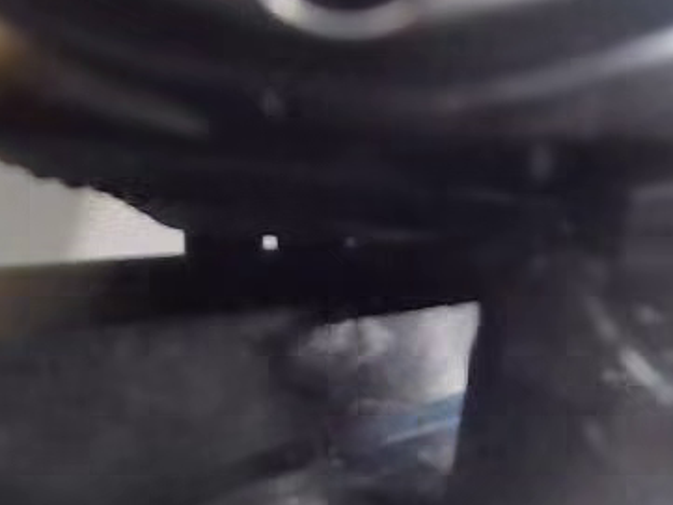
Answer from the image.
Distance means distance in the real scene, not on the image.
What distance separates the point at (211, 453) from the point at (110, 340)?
2.0 cm
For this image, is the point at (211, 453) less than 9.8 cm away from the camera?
Yes
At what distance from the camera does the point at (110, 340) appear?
6.8 cm
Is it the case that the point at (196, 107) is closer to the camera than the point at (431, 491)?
Yes
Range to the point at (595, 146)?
5.1 cm
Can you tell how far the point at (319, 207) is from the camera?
6.3 cm
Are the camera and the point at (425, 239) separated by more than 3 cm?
Yes
